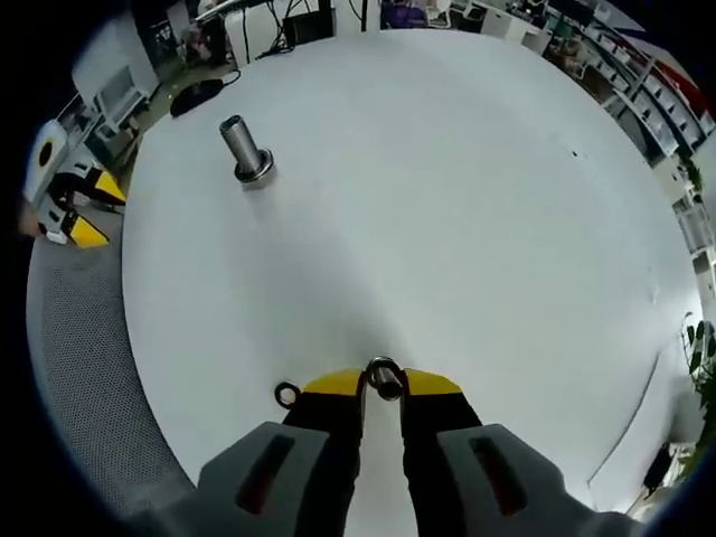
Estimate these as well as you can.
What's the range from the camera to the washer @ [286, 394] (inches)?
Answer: About 5.2 in.
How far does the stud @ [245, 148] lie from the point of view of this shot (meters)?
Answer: About 0.143 m.
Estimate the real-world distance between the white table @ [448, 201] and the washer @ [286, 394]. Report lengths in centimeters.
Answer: About 18.6 cm.
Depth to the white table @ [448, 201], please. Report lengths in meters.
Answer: About 0.179 m.
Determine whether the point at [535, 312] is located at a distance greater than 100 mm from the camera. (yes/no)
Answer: Yes.
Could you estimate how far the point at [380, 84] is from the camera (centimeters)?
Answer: About 23.8 cm.
